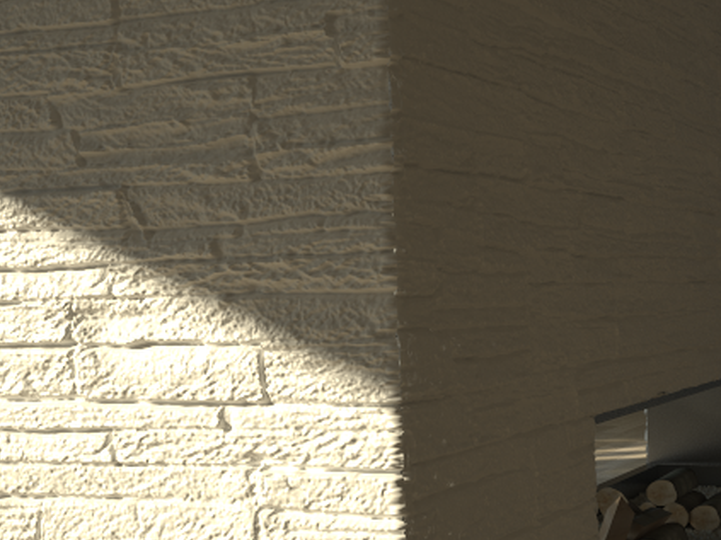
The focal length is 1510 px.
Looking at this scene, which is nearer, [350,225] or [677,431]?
[350,225]

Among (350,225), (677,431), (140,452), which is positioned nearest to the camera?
(350,225)

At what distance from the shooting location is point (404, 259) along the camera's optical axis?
5.42 feet

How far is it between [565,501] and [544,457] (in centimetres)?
10

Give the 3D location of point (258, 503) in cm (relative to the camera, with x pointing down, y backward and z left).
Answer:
(26, -172, 11)

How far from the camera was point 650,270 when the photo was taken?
98.4 inches

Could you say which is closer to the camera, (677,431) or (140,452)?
(140,452)

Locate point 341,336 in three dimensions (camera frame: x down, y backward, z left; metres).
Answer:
(0.07, -1.68, 0.02)

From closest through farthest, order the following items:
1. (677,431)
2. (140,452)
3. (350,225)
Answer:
(350,225) → (140,452) → (677,431)

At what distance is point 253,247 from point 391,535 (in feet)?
1.18

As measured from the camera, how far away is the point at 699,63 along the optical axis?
9.28 feet

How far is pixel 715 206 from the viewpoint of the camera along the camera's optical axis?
9.53ft

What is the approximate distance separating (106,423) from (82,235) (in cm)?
22

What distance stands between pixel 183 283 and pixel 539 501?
1.88 ft

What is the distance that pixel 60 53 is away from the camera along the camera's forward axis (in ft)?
6.04

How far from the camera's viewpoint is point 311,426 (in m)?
1.69

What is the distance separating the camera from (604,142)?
7.59ft

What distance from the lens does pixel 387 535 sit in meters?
1.65

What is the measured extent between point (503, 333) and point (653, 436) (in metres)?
3.04

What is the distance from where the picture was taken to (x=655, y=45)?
2.57m

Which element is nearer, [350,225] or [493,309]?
[350,225]

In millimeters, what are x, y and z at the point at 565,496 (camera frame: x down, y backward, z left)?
(315, -2080, -284)

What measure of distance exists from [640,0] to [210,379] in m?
1.13
